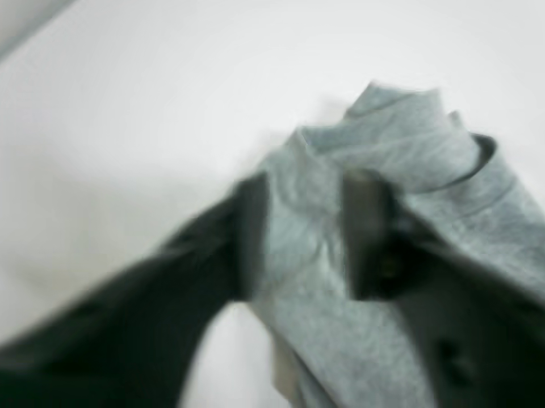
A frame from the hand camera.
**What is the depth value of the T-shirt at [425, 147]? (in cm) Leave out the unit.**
21.9

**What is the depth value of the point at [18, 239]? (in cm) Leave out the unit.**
30.2

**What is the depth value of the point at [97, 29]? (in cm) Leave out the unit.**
34.6

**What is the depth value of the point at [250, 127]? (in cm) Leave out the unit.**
27.3

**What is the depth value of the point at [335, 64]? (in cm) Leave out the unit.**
26.8

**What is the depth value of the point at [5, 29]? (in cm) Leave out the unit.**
37.3

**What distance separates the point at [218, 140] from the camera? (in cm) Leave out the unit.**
27.7

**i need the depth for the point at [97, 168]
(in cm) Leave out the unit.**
30.1

